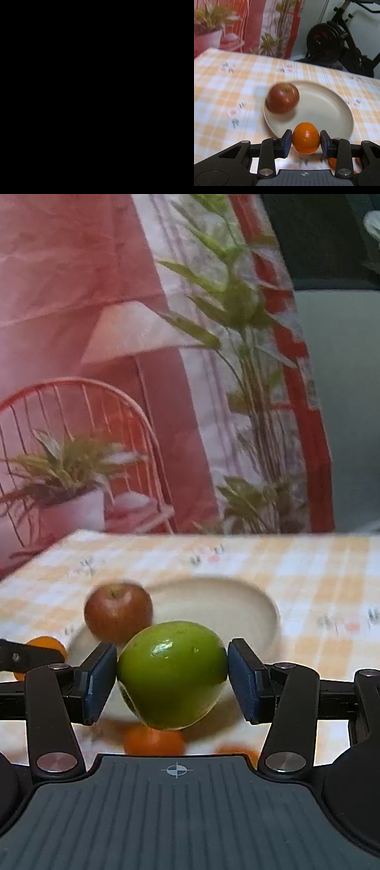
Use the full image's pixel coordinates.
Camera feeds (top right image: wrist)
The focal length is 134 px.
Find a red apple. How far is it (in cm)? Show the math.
Pixel: (283, 100)
Edges: (266, 98), (299, 98)
Apparent size = 299 - 266 = 33 px
Real size ~ 6.4 cm
Distance = focal length * real size / apparent size = 134 * 6.4 / 33 = 26.0 cm
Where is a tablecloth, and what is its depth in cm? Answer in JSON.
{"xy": [210, 87], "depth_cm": 27.5}
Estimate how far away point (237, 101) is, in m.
0.27
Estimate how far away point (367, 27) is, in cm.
118.2
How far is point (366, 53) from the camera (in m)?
1.32
